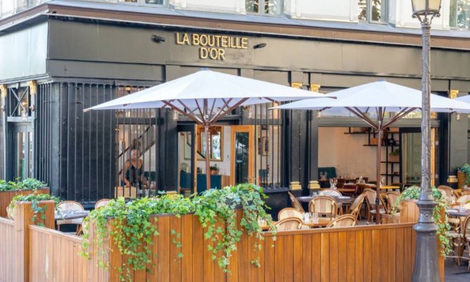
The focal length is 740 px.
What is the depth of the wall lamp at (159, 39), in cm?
1633.6
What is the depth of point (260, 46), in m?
17.797
